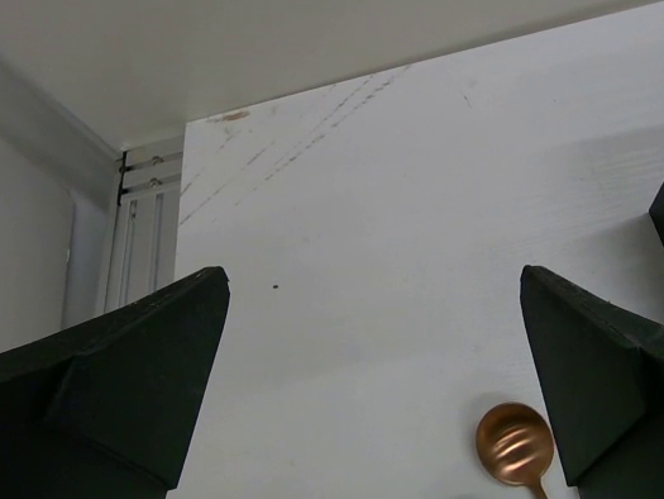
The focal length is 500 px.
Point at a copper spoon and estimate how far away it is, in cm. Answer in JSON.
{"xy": [514, 437], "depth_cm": 30.9}
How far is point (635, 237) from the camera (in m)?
0.377
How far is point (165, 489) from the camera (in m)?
0.111
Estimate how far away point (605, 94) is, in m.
0.444
